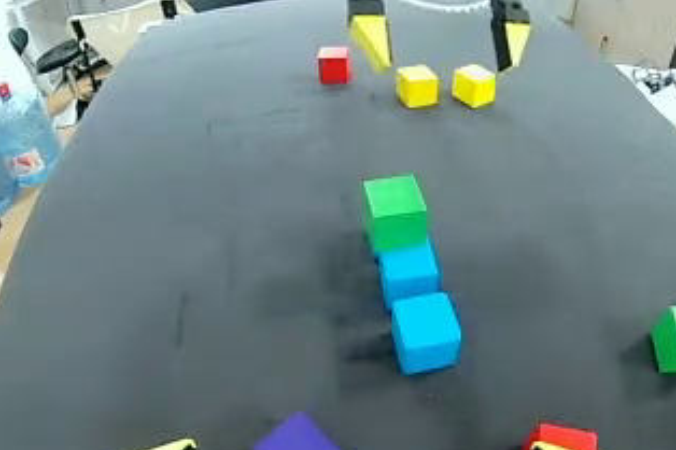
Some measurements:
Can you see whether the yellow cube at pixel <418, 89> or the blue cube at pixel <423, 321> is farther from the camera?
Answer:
The yellow cube
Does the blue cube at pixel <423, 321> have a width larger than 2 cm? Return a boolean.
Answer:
True
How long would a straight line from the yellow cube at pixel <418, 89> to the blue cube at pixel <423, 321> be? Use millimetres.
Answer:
261 mm
